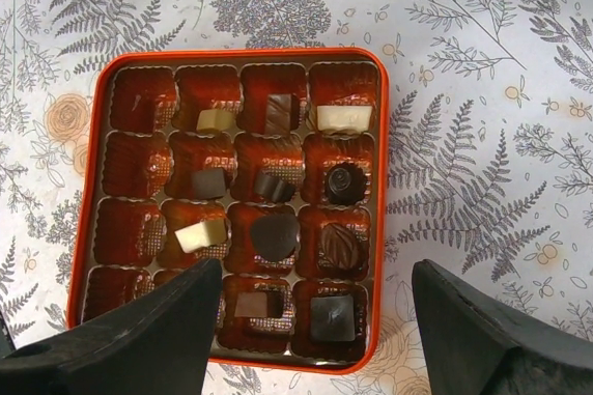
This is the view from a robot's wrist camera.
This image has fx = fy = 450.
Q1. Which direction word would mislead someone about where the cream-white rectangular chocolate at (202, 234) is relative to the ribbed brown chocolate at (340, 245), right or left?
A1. Right

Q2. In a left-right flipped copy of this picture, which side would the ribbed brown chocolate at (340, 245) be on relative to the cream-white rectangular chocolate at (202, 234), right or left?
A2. Left

